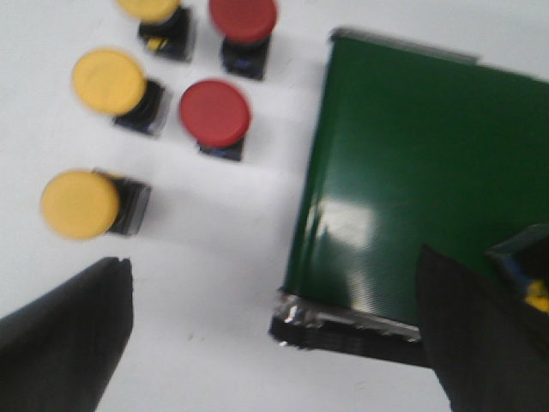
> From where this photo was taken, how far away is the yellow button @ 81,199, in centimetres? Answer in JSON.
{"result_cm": 21.6}
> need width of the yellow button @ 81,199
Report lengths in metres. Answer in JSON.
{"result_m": 0.038}
